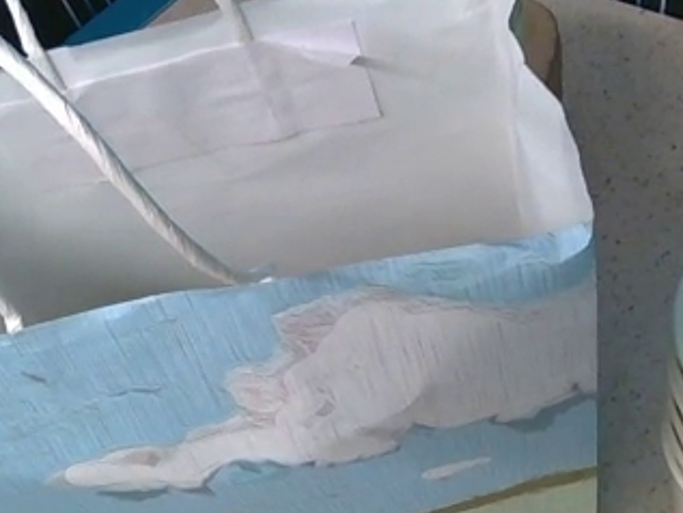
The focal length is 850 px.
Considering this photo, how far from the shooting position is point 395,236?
342 millimetres

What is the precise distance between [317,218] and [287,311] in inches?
5.53

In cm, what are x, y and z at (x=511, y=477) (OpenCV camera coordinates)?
(5.2, 6.9, 26.1)

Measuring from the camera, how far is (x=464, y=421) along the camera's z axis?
227 mm

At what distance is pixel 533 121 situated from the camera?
0.21 m

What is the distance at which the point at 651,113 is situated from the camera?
54.6cm

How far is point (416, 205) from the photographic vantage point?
32.8cm

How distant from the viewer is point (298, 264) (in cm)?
35.0

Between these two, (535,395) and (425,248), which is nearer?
(535,395)

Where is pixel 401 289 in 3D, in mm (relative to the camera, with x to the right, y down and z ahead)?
(13, 7, 187)

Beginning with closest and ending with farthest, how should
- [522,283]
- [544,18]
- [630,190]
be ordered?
[522,283]
[544,18]
[630,190]

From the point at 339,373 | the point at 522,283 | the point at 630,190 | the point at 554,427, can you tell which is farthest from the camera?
the point at 630,190

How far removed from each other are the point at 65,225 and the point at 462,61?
0.16 metres

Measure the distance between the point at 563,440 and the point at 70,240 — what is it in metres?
0.20

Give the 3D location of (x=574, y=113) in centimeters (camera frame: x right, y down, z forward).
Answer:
(15.2, -9.4, 56.2)

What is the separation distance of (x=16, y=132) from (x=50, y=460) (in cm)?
11.9

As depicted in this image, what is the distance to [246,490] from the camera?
24.2cm

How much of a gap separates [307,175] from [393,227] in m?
0.04

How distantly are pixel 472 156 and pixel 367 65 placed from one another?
0.06 m

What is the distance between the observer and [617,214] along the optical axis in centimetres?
50.4

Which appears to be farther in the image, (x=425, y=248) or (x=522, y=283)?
(x=425, y=248)

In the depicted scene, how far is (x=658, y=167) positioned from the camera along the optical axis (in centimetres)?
51.8

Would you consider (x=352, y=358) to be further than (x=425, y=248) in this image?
No
